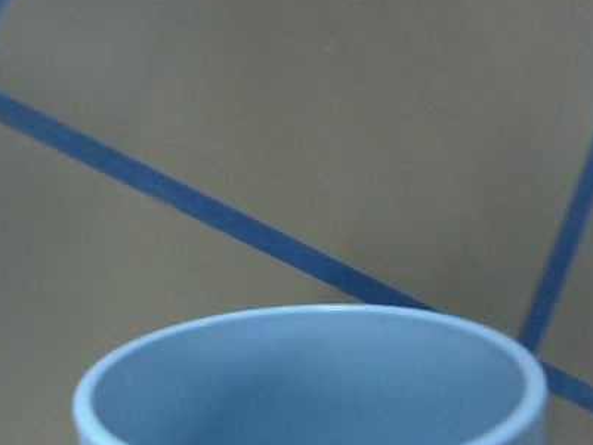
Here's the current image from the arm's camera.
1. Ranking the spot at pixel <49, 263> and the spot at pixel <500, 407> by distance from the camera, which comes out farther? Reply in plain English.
the spot at pixel <49, 263>
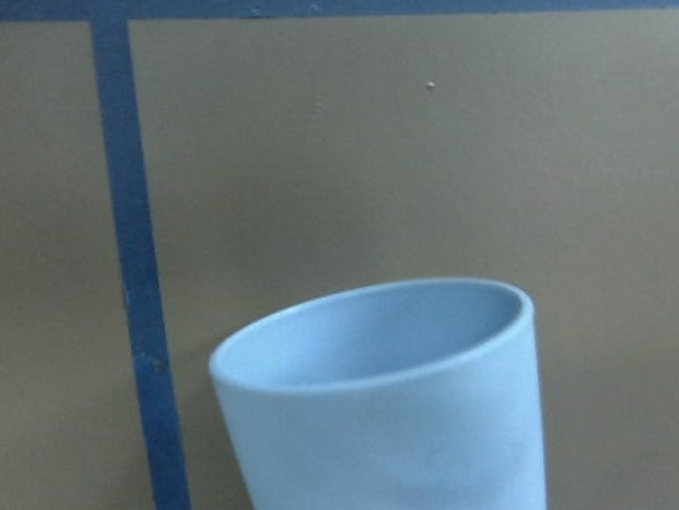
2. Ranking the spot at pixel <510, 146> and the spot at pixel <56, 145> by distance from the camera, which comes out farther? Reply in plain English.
the spot at pixel <510, 146>
